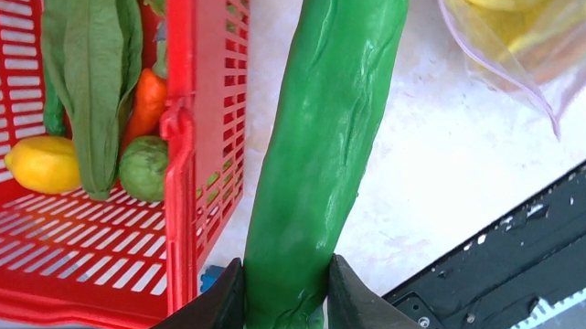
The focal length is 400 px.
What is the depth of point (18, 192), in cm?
44.9
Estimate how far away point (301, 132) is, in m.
0.12
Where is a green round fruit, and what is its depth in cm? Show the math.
Location: (144, 156)
Edge pixels: (139, 199), (147, 136)
Apparent size = √((147 − 139)² + (199 − 136)²) = 64 px
Physical size ≈ 6.8 cm
Distance = focal length × physical size ÷ apparent size = 400 × 6.8 ÷ 64 = 42.5 cm
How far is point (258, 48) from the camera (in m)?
0.43
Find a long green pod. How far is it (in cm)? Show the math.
Location: (335, 86)
Edge pixels: (266, 154), (361, 177)
Apparent size = √((361 − 266)² + (177 − 154)²) = 98 px
Physical size ≈ 3.2 cm
Distance = focal length × physical size ÷ apparent size = 400 × 3.2 ÷ 98 = 13.1 cm
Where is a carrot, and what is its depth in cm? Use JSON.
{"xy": [153, 86], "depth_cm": 41.7}
